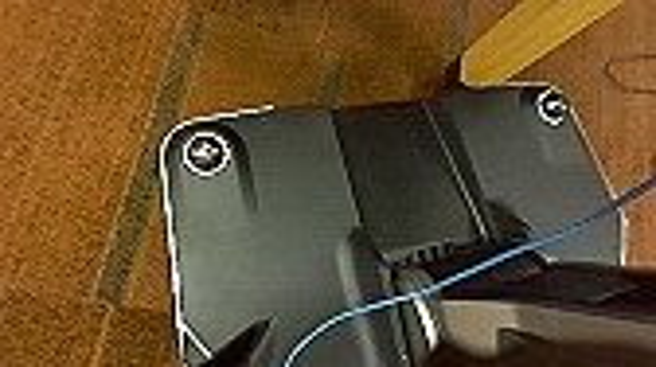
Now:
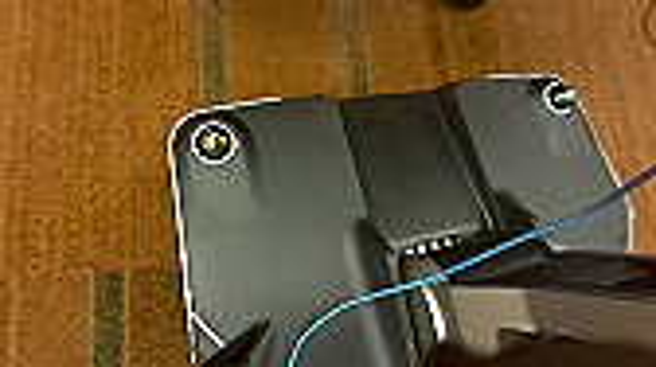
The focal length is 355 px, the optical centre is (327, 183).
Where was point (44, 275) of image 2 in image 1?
[42, 191]
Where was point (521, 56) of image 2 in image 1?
hidden
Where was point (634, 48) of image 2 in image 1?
out of view
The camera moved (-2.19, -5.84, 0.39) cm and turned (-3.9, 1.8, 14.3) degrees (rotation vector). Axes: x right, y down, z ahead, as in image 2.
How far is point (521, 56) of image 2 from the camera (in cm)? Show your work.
Same point in image 1: hidden, so can't triangulate
Estimated depth ~ 95.1 cm
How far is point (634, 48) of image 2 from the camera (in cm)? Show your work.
Same point in image 1: out of view, so can't triangulate
Estimated depth ~ 104.9 cm
